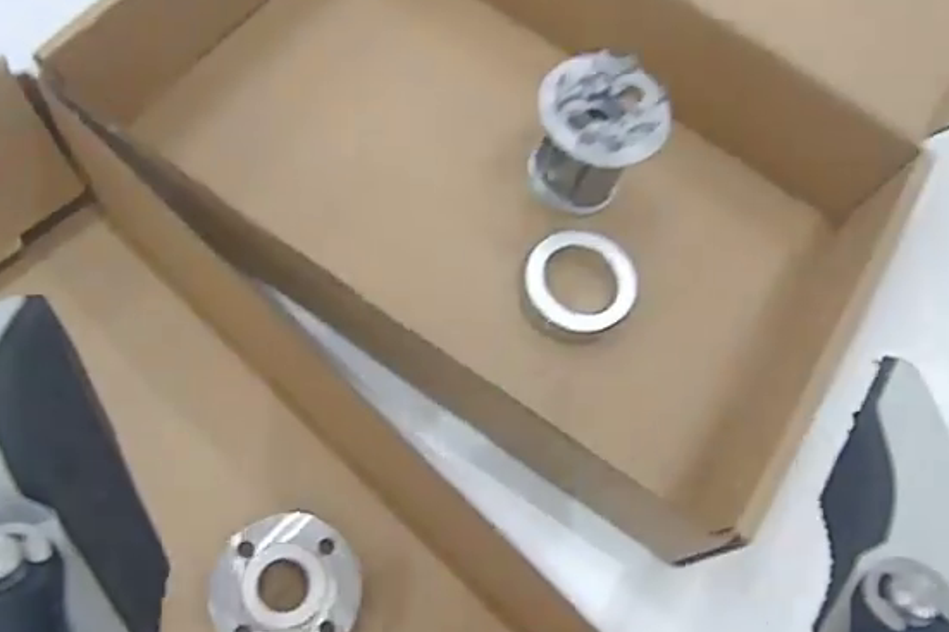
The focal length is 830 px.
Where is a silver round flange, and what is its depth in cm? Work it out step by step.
Position in the image: (286, 589)
Opposite edges: (212, 627), (358, 560)
Size in pixels = √((358 - 212)² + (627 - 560)²) = 161 px
Physical size ≈ 5.8 cm
Distance from the camera = focal length · physical size / size in pixels = 830 · 5.8 / 161 = 29.9 cm
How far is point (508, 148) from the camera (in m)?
0.40
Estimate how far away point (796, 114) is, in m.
0.38
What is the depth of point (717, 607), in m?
0.33
